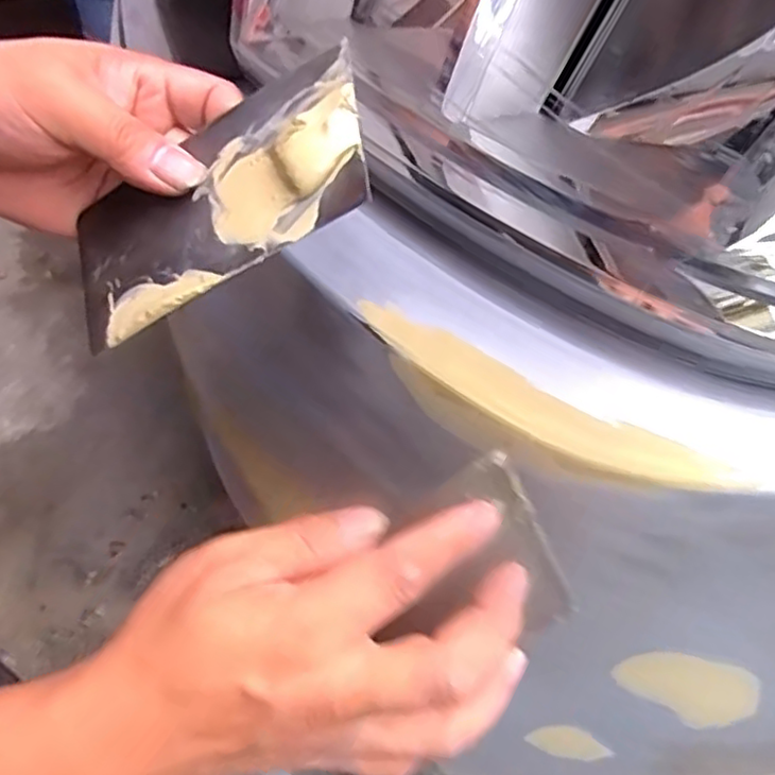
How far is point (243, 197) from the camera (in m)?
0.260
